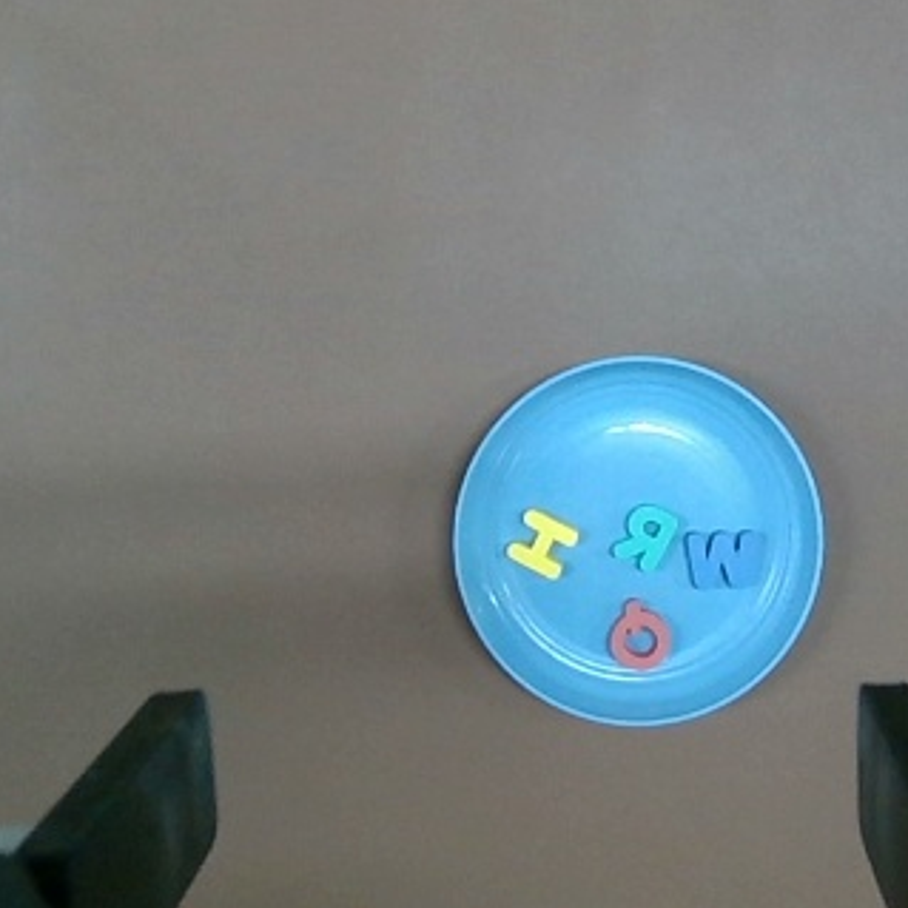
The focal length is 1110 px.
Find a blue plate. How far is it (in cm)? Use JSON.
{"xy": [639, 530], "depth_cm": 60.4}
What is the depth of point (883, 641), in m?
0.612
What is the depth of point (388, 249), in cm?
61.3
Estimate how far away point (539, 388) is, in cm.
58.9
